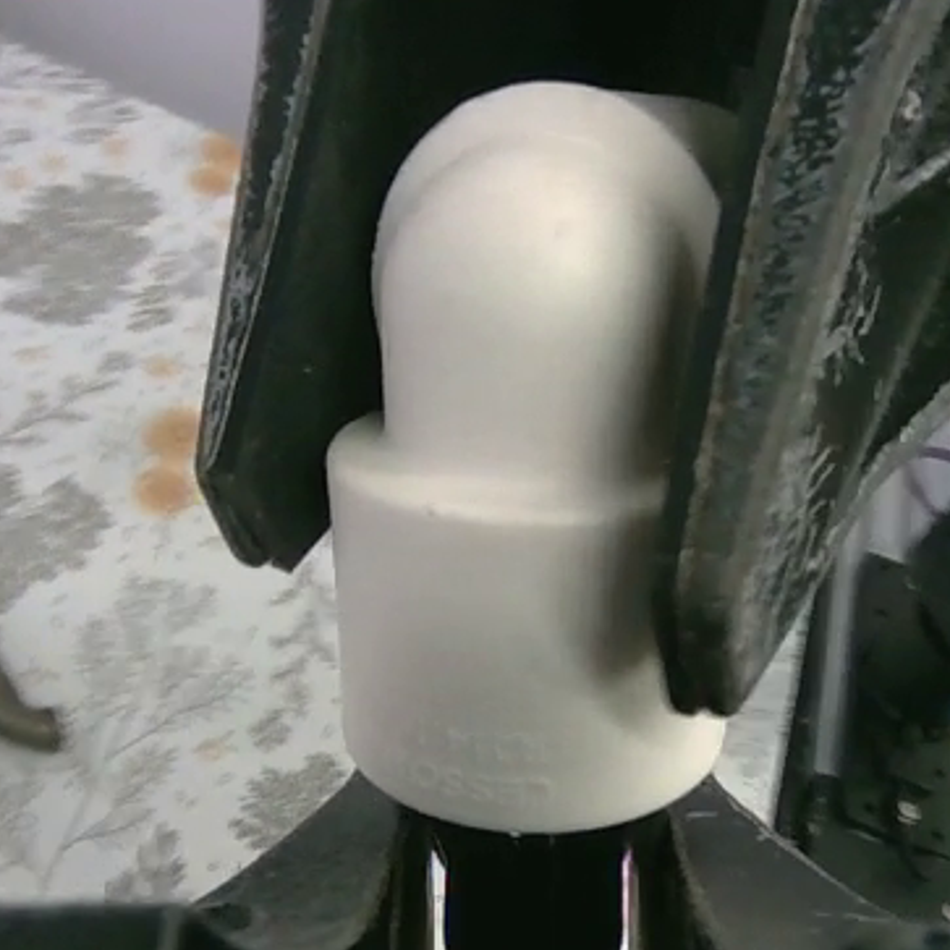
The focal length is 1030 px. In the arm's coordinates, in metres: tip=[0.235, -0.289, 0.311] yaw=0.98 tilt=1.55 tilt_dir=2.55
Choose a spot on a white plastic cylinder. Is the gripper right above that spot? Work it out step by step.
White plastic cylinder: at (548, 221)
Spot straight below the gripper: (546, 727)
Offset right in the picture: about -0.022 m
Offset up in the picture: about -0.011 m, ignoring height (the point only appears above the landing spot because of the viewpoint)
Picture right, in the arm's axes = (cos(yaw), sin(yaw)) = (cos(0.98), sin(0.98)) = (0.557, 0.830)
Picture up, in the arm's axes = (-sin(yaw), cos(yaw)) = (-0.830, 0.557)
Move = offset right * picture right + offset up * picture up = -0.022 * (0.557, 0.830) + (-0.011) * (-0.830, 0.557) = (-0.003, -0.024) m
Target = tip + move = (0.235, -0.289) + (-0.003, -0.024) = (0.232, -0.313) m
Distance to move = sqrt((-0.003)^2 + (-0.024)^2) = 0.024 m
Lined up (within 0.02 m)? 0.024 >= 0.02, so no
